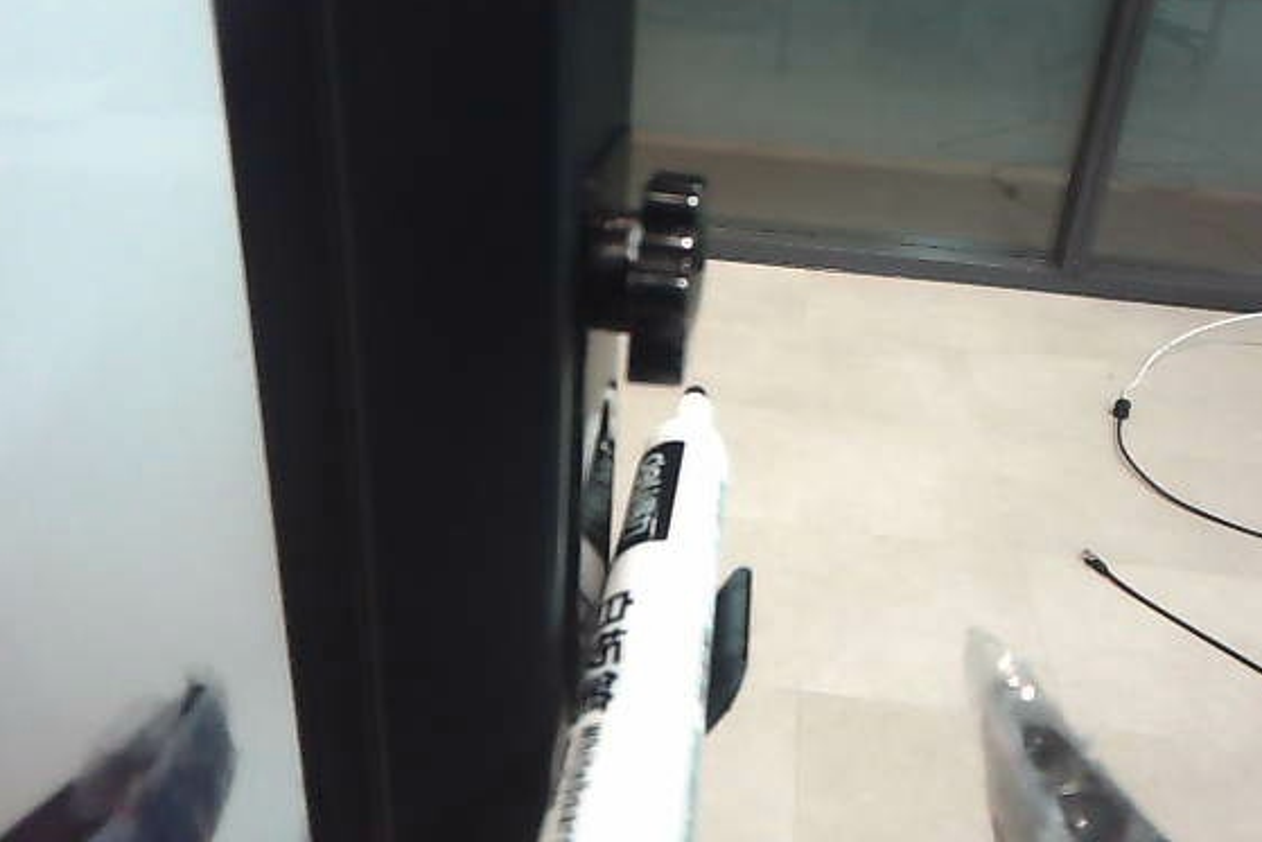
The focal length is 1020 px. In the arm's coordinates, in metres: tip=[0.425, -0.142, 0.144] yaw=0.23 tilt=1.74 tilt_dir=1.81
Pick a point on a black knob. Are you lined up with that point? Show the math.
Black knob: pixel (651, 242)
Spot straight below the gripper: (595, 788)
Error right in the picture ≈ 0.000 m
Error up in the picture ≈ 0.019 m
Picture right, in the arm's axes = (cos(yaw), sin(yaw)) = (cos(0.23), sin(0.23)) = (0.974, 0.228)
Picture up, in the arm's axes = (-sin(yaw), cos(yaw)) = (-0.228, 0.974)
Move = error right * picture right + error up * picture up = 0.000 * (0.974, 0.228) + 0.019 * (-0.228, 0.974) = (-0.004, 0.019) m
Goal = tip + move = (0.425, -0.142) + (-0.004, 0.019) = (0.421, -0.123) m
Length of the move = sqrt((-0.004)^2 + 0.019^2) = 0.019 m
Lined up (within 0.02 m)? 0.019 < 0.02, so yes
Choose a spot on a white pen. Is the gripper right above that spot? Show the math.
White pen: pixel (658, 597)
Spot straight below the gripper: (595, 788)
Error right in the picture ≈ 0.004 m
Error up in the picture ≈ 0.028 m
Picture right, in the arm's axes = (cos(yaw), sin(yaw)) = (cos(0.23), sin(0.23)) = (0.974, 0.228)
Picture up, in the arm's axes = (-sin(yaw), cos(yaw)) = (-0.228, 0.974)
Move = error right * picture right + error up * picture up = 0.004 * (0.974, 0.228) + 0.028 * (-0.228, 0.974) = (-0.002, 0.028) m
Goal = tip + move = (0.425, -0.142) + (-0.002, 0.028) = (0.423, -0.114) m
Length of the move = sqrt((-0.002)^2 + 0.028^2) = 0.028 m
Lined up (within 0.02 m)? 0.028 >= 0.02, so no
